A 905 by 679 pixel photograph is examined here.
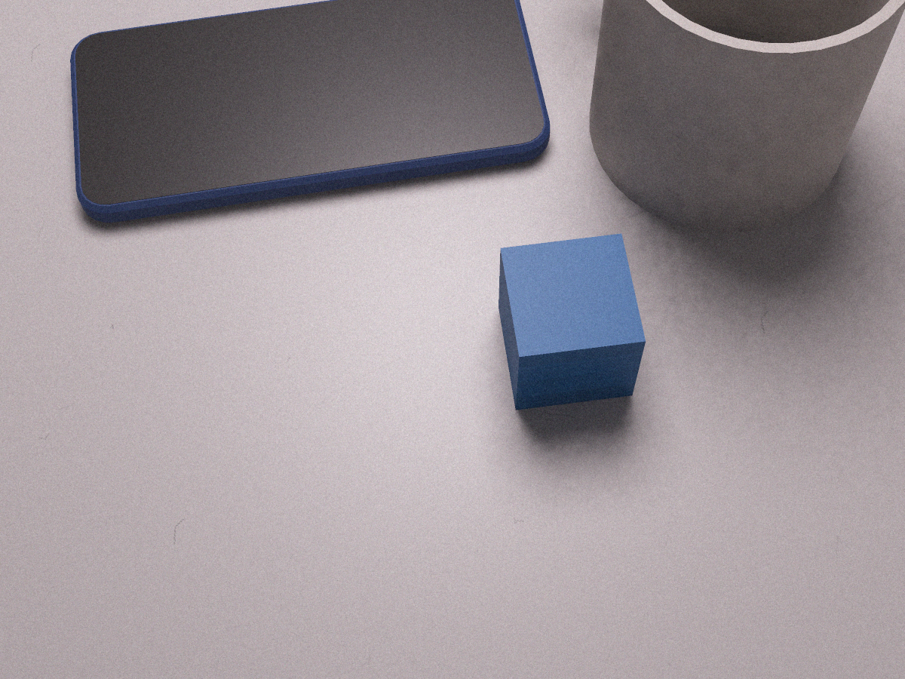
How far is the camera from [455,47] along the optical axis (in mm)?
412

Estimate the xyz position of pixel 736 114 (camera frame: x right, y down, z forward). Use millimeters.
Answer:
(73, -58, 341)

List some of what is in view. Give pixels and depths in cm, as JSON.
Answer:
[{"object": "block", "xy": [569, 321], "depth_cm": 34.0}]

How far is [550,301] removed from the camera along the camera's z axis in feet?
1.125

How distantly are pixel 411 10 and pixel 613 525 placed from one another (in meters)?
0.177

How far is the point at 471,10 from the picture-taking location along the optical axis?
0.419 metres

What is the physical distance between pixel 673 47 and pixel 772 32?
3.87 inches

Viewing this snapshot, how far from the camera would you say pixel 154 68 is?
0.411m

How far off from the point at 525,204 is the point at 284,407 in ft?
0.309

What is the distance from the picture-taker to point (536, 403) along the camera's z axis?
36.2 centimetres

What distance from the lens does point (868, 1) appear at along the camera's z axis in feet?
1.206

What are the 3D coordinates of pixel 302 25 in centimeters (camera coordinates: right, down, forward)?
(-4.7, -9.8, 41.8)

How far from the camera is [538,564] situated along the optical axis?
34.4 centimetres

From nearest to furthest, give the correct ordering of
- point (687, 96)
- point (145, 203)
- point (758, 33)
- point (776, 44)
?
point (776, 44) < point (687, 96) < point (145, 203) < point (758, 33)

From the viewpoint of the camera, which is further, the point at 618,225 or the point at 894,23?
the point at 618,225

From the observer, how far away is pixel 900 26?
424 millimetres

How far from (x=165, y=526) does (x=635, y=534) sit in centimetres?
12.3

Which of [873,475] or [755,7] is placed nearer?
[873,475]
